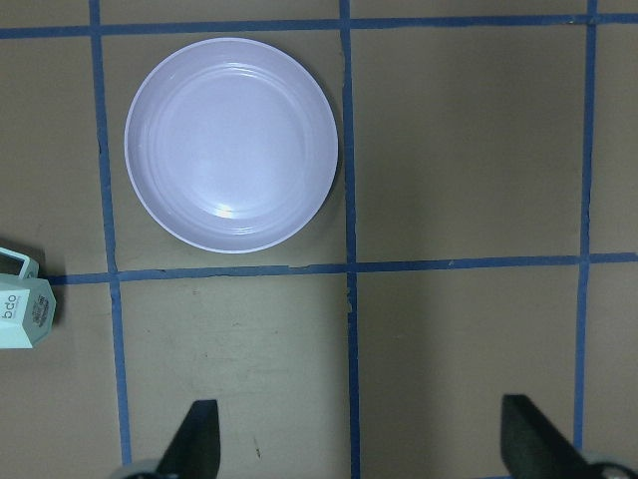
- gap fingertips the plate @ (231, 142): 34.6 centimeters
